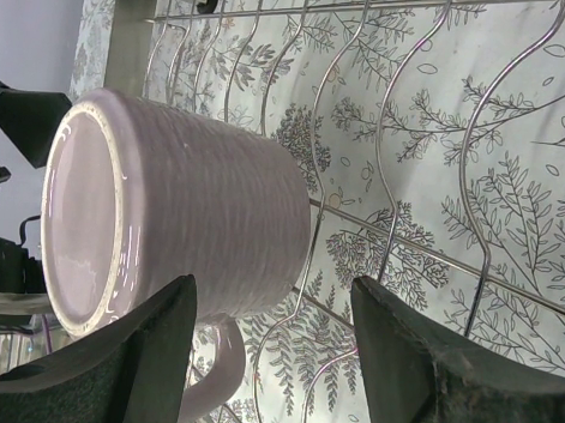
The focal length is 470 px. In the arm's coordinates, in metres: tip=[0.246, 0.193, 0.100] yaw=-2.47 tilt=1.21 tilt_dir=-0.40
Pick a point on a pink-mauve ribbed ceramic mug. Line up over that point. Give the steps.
Pink-mauve ribbed ceramic mug: pixel (161, 193)
Going straight down, the gripper lands at: (443, 280)
Gap right in the picture ~ -0.018 m
Gap up in the picture ~ 0.029 m
Picture right, in the arm's axes = (cos(yaw), sin(yaw)) = (cos(-2.47), sin(-2.47)) = (-0.783, -0.622)
Picture up, in the arm's axes = (-sin(yaw), cos(yaw)) = (0.622, -0.783)
Move = gap right * picture right + gap up * picture up = -0.018 * (-0.783, -0.622) + 0.029 * (0.622, -0.783) = (0.032, -0.012) m
Target = tip + move = (0.246, 0.193) + (0.032, -0.012) = (0.278, 0.181) m
Distance to move = sqrt(0.032**2 + (-0.012)**2) = 0.034 m
Lined up already (within 0.02 m)? 0.034 >= 0.02, so no
